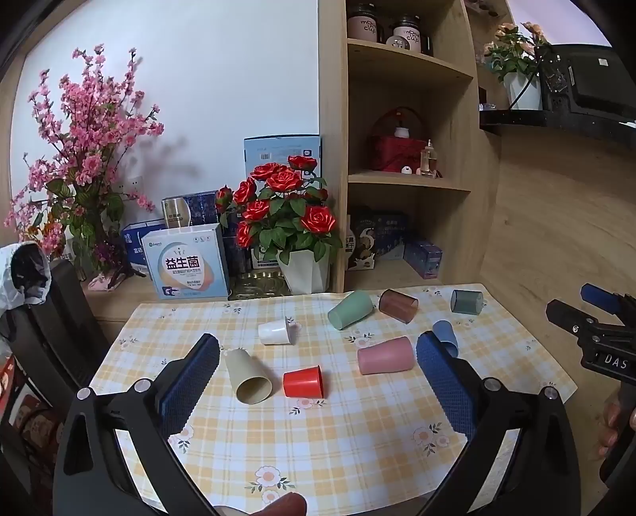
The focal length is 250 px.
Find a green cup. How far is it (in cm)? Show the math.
Location: (356, 305)
Opposite edges: (331, 323), (369, 297)
Apparent span = √((369 − 331)² + (323 − 297)²) = 46 px
Actual span ≈ 11.6 cm
Distance = focal length × actual span / apparent span = 250 × 11.6 / 46 = 63.0 cm
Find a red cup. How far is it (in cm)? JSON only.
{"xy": [305, 382], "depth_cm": 38.8}
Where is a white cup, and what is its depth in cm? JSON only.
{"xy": [274, 332], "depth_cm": 51.8}
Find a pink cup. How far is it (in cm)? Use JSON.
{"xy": [394, 355], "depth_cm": 43.4}
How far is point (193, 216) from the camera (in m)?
0.75
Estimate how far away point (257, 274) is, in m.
0.90
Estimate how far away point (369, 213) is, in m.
0.86
